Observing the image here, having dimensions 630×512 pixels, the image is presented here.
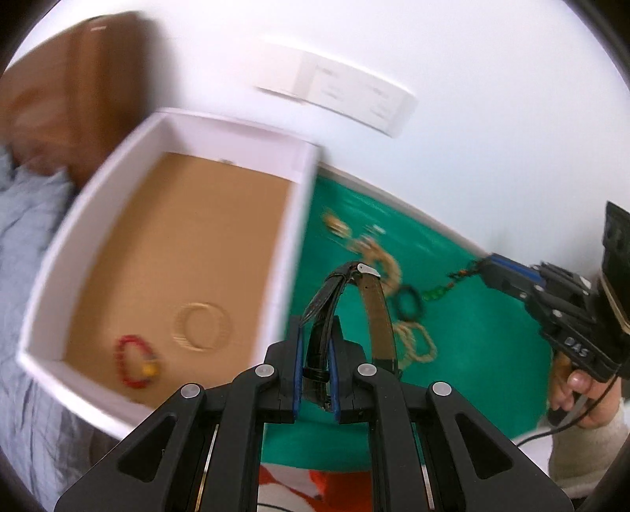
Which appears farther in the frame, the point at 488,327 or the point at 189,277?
the point at 488,327

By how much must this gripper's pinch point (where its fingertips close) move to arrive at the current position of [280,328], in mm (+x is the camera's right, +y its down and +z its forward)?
(-32, 33, 104)

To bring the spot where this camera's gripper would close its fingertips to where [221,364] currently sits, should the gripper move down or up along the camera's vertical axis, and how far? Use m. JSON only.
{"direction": "down", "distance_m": 0.099}

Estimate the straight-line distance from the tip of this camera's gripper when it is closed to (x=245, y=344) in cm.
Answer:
20.8

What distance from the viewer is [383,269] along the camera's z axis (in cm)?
43.5

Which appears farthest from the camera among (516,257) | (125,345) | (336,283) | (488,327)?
(516,257)

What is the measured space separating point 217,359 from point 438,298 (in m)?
0.420

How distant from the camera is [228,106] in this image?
379 millimetres

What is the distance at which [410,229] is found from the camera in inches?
19.29

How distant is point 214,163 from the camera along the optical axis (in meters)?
0.427

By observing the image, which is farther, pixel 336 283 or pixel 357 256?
pixel 357 256

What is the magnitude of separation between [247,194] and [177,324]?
252 mm

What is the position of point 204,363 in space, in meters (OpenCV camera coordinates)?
(-0.139, 0.133, 0.272)

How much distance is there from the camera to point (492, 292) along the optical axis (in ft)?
1.737

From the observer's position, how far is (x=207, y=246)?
1.141 ft

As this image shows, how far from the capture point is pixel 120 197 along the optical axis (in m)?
0.301

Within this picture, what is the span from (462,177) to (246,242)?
0.422 metres

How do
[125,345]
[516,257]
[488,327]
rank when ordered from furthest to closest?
1. [516,257]
2. [488,327]
3. [125,345]

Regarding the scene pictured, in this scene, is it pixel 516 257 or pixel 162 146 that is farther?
pixel 516 257

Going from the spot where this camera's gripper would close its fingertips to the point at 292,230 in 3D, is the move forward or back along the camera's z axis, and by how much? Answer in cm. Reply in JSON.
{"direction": "forward", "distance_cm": 15.9}

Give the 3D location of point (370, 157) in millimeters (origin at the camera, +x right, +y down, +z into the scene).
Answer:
(109, -194, 422)

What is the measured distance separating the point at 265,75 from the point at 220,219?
0.858ft

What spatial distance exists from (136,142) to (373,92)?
39.4 centimetres

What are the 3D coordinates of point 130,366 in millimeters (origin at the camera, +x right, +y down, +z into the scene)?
(-240, 139, 231)

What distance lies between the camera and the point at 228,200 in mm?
398

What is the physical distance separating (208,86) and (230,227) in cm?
28.7

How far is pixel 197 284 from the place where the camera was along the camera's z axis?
0.317 metres
